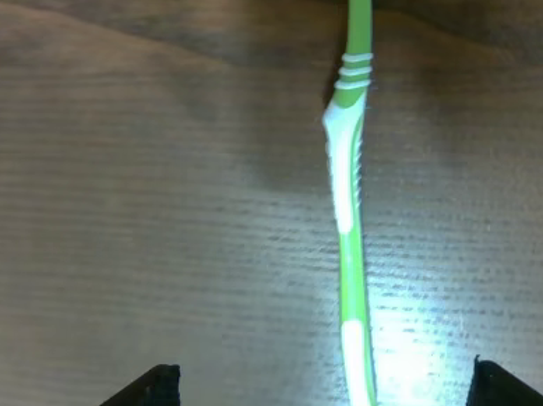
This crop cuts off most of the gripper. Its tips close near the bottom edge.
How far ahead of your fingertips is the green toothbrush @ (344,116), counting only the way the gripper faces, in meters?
0.056 m
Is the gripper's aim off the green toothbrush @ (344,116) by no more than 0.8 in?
no
